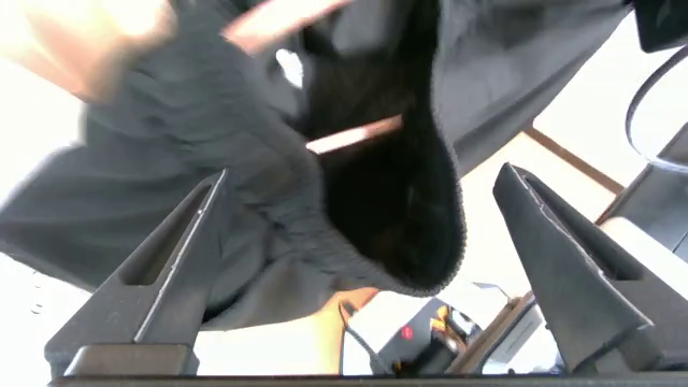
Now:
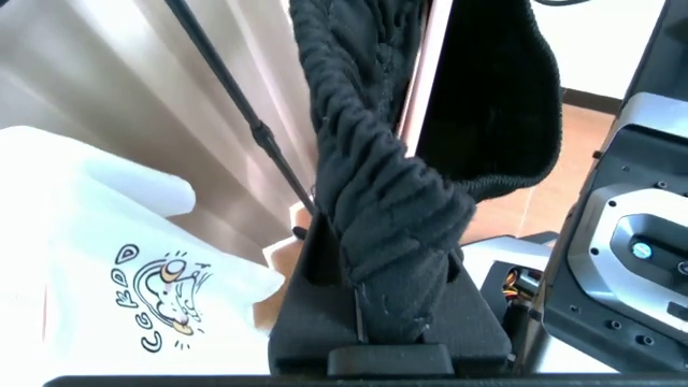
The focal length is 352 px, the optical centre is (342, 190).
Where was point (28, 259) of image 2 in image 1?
out of view
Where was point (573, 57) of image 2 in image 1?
[581, 128]
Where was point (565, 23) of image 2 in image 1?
[587, 93]
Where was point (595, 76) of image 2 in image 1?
[594, 154]
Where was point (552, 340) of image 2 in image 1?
out of view
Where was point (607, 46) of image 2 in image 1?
[616, 130]
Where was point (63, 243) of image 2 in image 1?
out of view
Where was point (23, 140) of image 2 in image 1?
out of view
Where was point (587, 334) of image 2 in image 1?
out of view
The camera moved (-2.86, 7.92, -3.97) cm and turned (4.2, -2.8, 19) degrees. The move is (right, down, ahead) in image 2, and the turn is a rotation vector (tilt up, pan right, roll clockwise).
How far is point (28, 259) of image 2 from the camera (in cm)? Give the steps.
In image 1: out of view, so can't triangulate
Estimated depth ≈ 35.4 cm
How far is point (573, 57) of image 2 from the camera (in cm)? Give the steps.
In image 1: (581, 128)
Lens distortion: small
Corrected for the turn = (581, 128) rotated by (-4.2, 2.8, -19) degrees = (572, 74)
Disparity in y = 74 - 57 = 17 px
Pixels from centre = 74 - 190 = -116 px
Depth = (focal length * move down - pixels from centre * move ahead) / disparity = (352 * 7.92 - (-116) * (-3.97)) / 17 = (2787.84 - 460.52) / 17 = 2327.32 / 17 = 136.9 cm
